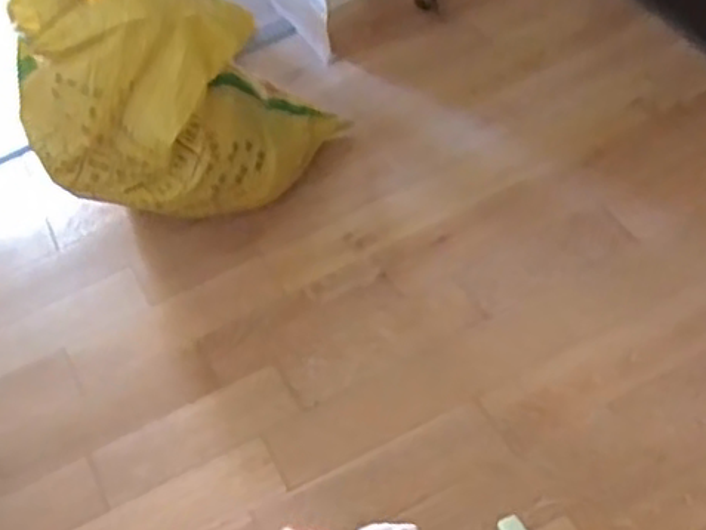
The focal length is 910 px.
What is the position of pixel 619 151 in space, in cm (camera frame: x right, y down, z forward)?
(50.2, -20.9, 176.3)

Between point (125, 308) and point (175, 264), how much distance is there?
126 mm

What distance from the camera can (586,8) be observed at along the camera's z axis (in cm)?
197.4

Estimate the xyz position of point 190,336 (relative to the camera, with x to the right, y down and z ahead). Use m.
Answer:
(-0.293, 0.131, 1.617)

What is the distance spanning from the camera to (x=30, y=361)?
1614mm

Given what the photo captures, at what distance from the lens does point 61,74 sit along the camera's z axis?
1.413 m

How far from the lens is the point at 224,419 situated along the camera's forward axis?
1.468 m

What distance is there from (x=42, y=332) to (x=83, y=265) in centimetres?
15.6

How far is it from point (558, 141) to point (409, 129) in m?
0.302

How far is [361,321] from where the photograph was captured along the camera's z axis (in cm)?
156.4

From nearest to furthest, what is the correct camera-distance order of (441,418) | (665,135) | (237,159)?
(441,418) < (237,159) < (665,135)

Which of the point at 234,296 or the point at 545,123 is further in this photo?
the point at 545,123

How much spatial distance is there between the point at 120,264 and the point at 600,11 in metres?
1.110

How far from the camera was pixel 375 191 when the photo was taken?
1.759 m

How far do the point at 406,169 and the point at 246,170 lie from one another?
1.124 ft

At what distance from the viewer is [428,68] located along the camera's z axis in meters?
1.983

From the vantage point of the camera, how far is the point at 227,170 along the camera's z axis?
62.86 inches

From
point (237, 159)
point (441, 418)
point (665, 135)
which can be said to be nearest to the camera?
point (441, 418)

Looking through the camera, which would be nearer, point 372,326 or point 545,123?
point 372,326

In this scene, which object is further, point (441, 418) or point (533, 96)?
point (533, 96)

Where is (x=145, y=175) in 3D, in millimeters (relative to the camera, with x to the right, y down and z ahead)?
(-354, -149, 1563)

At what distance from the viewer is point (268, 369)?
5.020ft

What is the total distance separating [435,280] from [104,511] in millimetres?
676
